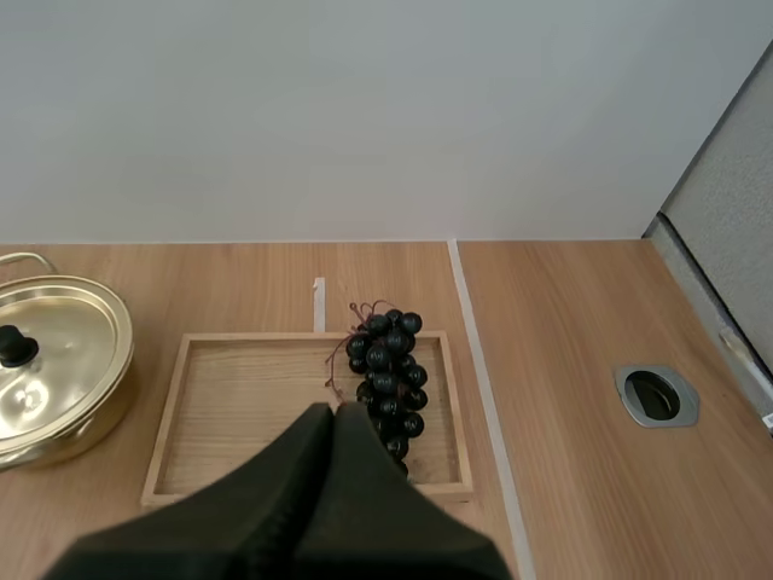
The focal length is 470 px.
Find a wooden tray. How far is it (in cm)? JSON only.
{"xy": [239, 387], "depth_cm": 43.9}
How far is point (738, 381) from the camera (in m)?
0.488
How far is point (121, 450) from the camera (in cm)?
40.4
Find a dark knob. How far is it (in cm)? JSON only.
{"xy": [17, 347], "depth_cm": 35.8}
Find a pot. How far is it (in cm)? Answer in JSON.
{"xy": [65, 325], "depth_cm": 39.6}
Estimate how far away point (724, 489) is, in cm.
41.5
